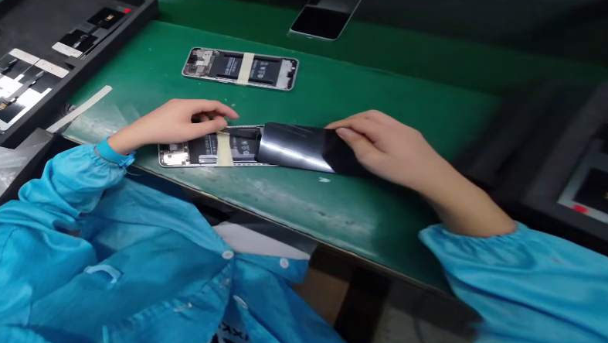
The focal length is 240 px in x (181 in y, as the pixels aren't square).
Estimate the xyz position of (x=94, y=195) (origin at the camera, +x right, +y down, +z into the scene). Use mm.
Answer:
(-265, 68, 289)

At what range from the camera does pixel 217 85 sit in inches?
14.49

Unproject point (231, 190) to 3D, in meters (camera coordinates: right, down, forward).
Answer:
(-0.080, 0.040, 0.360)

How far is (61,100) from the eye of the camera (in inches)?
9.83

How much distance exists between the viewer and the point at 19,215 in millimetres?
183

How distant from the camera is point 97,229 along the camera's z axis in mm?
388

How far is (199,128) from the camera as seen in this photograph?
274mm

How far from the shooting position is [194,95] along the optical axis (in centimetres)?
35.5

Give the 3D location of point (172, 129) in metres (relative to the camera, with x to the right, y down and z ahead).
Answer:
(-0.120, -0.053, 0.252)

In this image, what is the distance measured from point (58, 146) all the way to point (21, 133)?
6.5 cm

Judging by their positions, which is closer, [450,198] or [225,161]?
[225,161]

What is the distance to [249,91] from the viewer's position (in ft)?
1.27

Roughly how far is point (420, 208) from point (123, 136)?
1.277 feet

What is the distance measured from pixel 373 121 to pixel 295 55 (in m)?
0.18

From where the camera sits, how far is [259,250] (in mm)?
570

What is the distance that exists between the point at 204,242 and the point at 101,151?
0.31m

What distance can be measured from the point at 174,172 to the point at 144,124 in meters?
0.12

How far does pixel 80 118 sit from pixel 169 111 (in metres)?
0.18

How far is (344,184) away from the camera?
42.7cm
